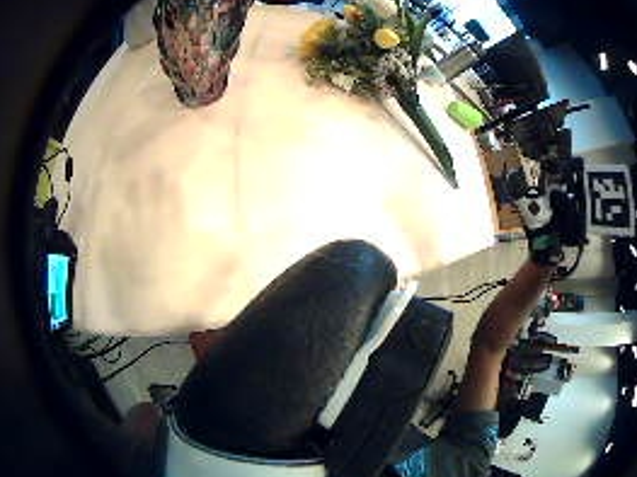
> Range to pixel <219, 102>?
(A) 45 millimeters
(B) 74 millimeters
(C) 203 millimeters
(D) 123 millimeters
C
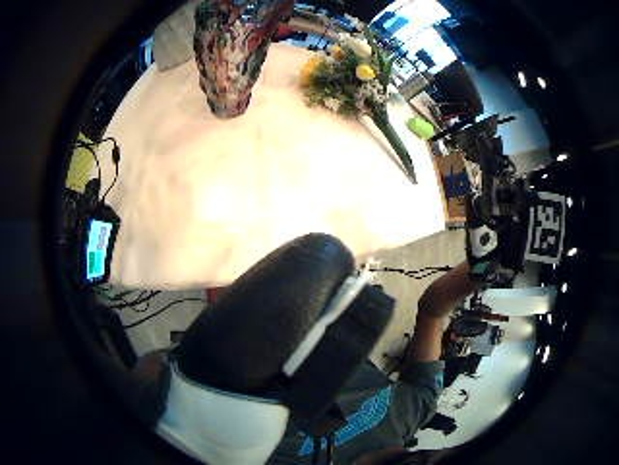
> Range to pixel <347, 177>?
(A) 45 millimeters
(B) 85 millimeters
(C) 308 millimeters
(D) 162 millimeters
C
